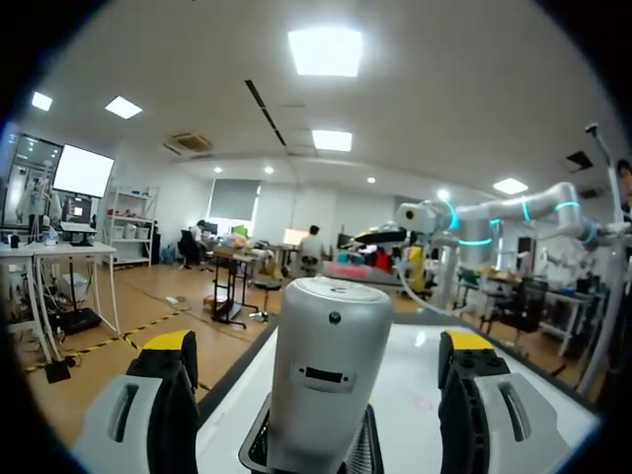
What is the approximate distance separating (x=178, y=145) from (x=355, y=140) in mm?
3460

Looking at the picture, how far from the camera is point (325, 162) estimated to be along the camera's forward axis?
3.824 m

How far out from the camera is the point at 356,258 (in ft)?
6.360

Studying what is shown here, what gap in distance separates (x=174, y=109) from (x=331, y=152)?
2.806m

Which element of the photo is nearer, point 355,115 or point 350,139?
point 355,115

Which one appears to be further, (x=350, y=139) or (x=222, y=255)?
(x=350, y=139)

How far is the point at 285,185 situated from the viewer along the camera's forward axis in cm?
481.7

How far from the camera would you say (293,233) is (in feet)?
15.469

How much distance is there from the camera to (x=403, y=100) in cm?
180.0

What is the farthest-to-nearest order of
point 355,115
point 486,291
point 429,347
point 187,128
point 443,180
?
point 443,180 → point 187,128 → point 355,115 → point 486,291 → point 429,347

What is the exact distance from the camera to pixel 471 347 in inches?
2.56

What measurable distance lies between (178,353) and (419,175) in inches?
177.60

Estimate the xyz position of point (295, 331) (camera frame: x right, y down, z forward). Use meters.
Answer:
(-0.009, 0.031, 0.071)

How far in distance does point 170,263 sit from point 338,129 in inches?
181.85

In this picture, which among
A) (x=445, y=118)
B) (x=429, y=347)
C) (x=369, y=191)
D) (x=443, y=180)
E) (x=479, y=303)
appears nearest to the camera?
(x=429, y=347)

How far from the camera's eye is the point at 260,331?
2.005 m

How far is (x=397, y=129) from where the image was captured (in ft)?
8.052

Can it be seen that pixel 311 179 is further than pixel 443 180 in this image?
Yes

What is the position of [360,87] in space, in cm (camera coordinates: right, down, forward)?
(42.2, -166.7, 173.2)

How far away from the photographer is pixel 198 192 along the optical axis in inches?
188.09

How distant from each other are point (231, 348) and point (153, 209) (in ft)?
12.653

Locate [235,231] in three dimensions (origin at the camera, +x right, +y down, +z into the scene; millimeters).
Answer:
(-970, -148, 2239)

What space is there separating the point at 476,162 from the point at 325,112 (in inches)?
102.92
